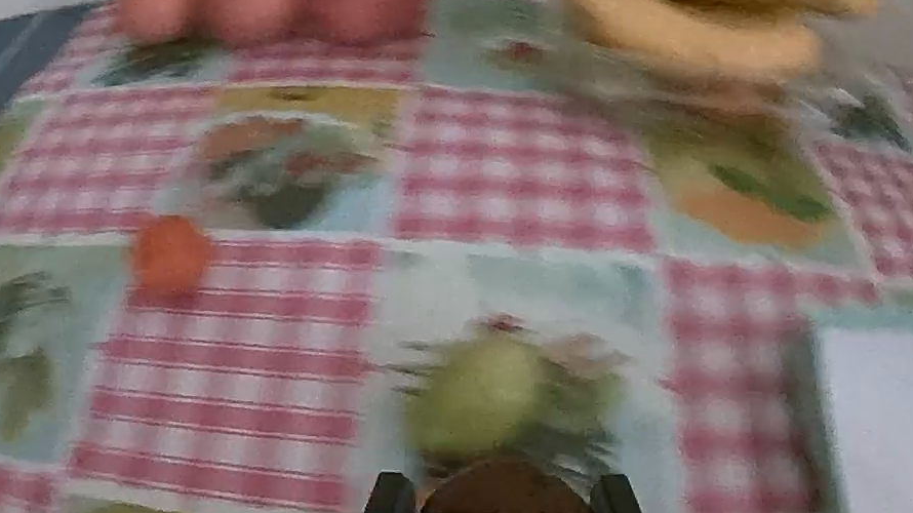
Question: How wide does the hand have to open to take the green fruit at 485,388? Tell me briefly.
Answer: About 3.4 centimetres.

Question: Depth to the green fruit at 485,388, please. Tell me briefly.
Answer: Somewhere near 21.1 centimetres.

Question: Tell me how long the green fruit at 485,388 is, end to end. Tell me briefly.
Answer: 5.3 centimetres.

